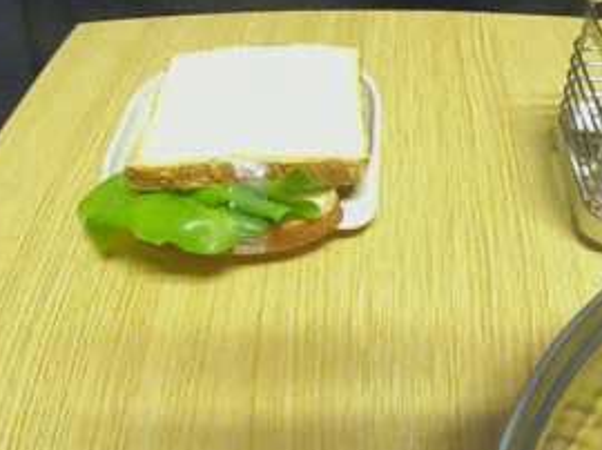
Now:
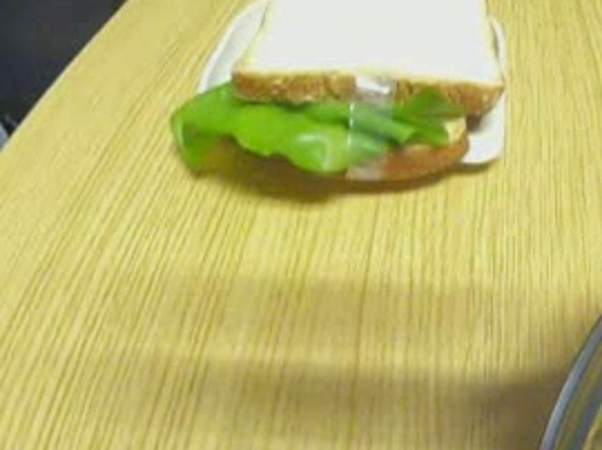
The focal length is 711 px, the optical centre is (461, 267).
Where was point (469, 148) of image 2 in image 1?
[343, 215]
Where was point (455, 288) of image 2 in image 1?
[336, 345]
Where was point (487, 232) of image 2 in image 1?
[364, 291]
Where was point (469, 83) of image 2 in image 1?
[335, 159]
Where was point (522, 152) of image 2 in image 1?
[396, 210]
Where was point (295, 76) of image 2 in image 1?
[180, 166]
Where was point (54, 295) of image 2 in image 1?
out of view
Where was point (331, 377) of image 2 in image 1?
[232, 433]
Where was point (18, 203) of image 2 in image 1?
out of view
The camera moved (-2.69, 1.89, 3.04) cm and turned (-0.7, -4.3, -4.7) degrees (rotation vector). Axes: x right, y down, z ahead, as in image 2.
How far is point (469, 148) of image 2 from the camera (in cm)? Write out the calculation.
Match in image 1: (343, 215)
Lens distortion: too large to triangulate
Depth ≈ 25.5 cm
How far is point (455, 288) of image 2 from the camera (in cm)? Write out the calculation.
Match in image 1: (336, 345)
Lens distortion: too large to triangulate
Depth ≈ 23.1 cm
